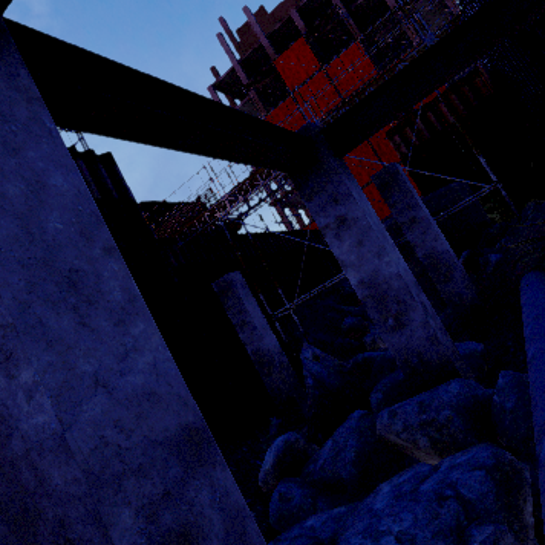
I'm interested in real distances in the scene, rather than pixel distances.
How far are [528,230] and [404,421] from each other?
8.61 m

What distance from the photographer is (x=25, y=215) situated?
180 centimetres

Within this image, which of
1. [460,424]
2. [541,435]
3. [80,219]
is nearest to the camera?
[80,219]

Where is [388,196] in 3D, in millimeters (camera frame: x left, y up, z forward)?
(-2547, 1685, 10876)

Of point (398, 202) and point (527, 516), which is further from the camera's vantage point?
point (398, 202)

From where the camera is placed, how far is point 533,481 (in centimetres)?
418

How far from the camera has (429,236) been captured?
34.7 feet

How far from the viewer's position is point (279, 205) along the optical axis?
5281cm

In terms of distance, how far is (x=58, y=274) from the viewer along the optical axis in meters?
1.79

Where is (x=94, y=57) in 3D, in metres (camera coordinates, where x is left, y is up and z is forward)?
(1.14, 1.37, 3.08)

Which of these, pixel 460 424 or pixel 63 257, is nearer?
pixel 63 257

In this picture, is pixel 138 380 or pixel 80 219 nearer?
pixel 138 380

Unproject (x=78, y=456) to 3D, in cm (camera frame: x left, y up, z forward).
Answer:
(59, -56, 149)

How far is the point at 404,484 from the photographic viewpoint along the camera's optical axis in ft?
11.7

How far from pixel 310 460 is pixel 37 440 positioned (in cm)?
499

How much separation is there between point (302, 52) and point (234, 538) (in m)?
51.4

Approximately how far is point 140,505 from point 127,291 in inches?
32.7

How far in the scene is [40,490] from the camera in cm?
157

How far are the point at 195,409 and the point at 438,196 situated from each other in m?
15.7

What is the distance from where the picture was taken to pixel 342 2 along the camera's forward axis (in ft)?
170

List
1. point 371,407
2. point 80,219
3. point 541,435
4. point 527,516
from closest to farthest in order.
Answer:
1. point 80,219
2. point 541,435
3. point 527,516
4. point 371,407

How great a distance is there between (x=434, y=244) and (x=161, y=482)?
975 centimetres

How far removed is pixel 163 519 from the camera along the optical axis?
1618 millimetres
